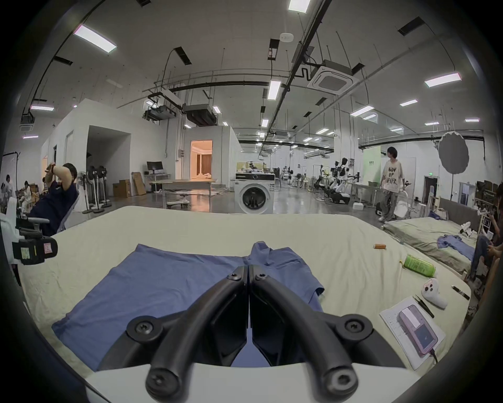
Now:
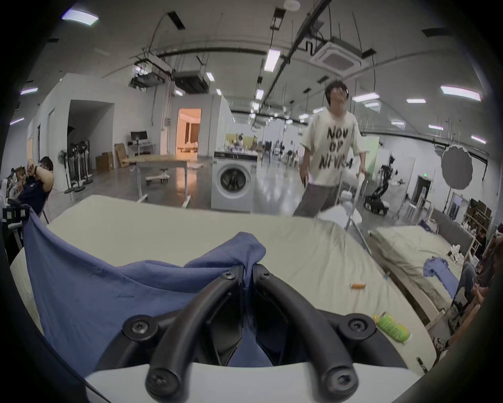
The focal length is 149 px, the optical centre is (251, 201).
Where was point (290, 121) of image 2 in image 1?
[295, 146]
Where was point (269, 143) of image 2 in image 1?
[277, 169]
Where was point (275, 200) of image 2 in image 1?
hidden
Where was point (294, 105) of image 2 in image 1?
[297, 130]
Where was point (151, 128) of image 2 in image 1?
[166, 159]
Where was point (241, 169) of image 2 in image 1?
[261, 188]
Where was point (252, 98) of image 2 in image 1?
[257, 127]
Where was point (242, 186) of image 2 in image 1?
[262, 204]
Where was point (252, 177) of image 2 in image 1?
[271, 195]
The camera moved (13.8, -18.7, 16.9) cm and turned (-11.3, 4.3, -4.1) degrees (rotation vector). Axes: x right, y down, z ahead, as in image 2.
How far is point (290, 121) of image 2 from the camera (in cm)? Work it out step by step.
In image 1: (295, 146)
Lens distortion: too large to triangulate
Estimated depth ≈ 712.0 cm
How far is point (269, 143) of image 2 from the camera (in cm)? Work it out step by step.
In image 1: (277, 169)
Lens distortion: small
Without the rotation = (277, 169) rotated by (11.3, -4.3, 4.1) degrees = (270, 139)
Parallax in y = 139 − 143 = -4 px, too small to triangulate
Estimated depth ≈ 769.1 cm
